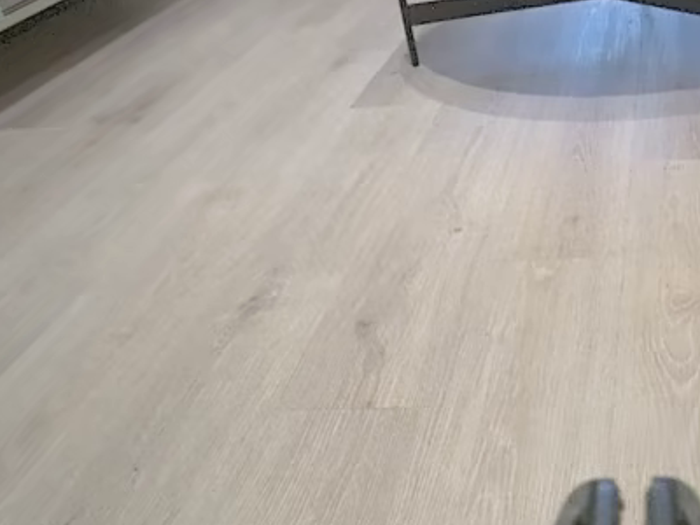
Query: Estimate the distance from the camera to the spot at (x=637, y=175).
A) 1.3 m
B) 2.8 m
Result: A)
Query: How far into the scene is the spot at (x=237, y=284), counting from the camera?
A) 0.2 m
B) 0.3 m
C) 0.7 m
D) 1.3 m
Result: D)
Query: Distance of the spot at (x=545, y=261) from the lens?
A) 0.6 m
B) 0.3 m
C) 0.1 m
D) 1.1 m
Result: D)
